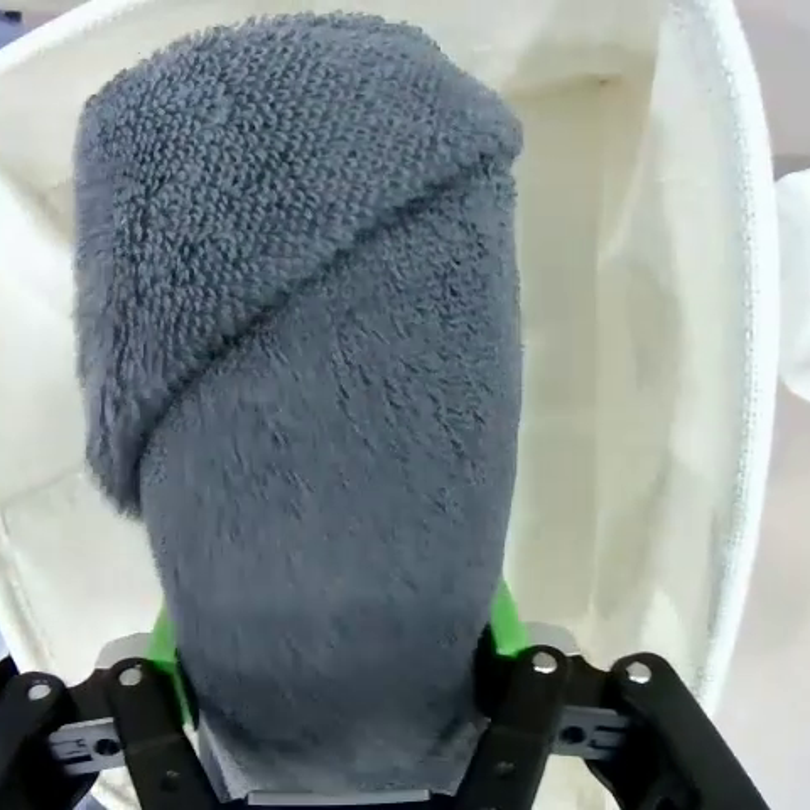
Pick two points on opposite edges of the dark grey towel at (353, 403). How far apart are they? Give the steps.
True span ~ 6.6 cm
Edges: (85, 403), (520, 403)
Span in the image = 520 - 85 = 435 px
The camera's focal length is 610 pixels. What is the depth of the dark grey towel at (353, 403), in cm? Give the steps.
Depth = focal length * true span / span in the image = 610 * 6.6 / 435 = 9.3 cm
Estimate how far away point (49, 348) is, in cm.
20.3
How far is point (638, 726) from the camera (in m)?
0.084
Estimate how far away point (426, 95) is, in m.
0.075
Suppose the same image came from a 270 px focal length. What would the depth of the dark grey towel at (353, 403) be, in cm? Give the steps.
Depth = focal length * true span / span in the image = 270 * 6.6 / 435 = 4.1 cm
